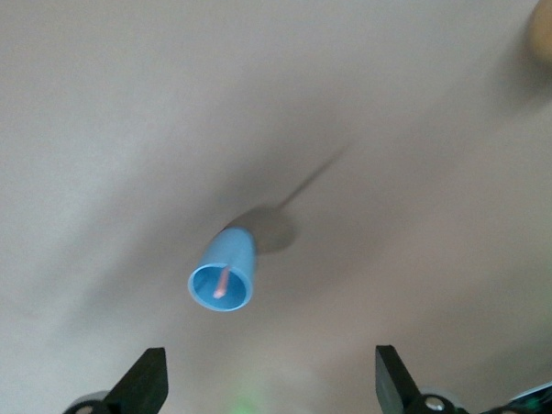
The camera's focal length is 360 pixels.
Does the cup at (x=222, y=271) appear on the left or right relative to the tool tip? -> left
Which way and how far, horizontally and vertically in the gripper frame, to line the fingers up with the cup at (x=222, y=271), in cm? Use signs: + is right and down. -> -7.5, 3.2
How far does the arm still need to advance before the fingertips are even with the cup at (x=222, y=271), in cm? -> 26.3
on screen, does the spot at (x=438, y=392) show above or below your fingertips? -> below
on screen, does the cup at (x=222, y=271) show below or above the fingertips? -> above
